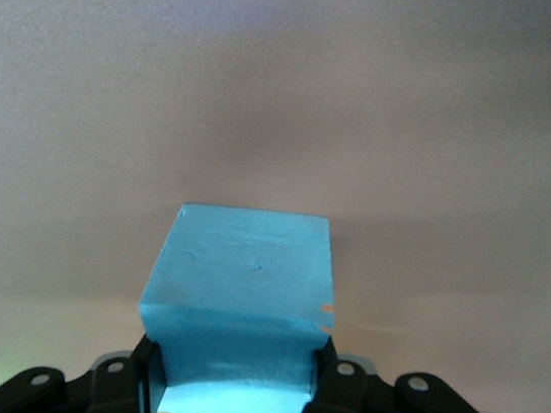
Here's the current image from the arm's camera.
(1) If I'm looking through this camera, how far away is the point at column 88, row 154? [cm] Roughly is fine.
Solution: Roughly 15 cm.
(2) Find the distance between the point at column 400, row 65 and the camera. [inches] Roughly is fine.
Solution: Roughly 5 in.
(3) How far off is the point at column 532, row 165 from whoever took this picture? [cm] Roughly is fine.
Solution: Roughly 15 cm.
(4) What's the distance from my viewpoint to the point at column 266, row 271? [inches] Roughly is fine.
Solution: Roughly 5 in.
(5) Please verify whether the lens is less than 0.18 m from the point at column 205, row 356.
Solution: Yes.
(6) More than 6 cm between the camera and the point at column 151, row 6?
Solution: Yes.
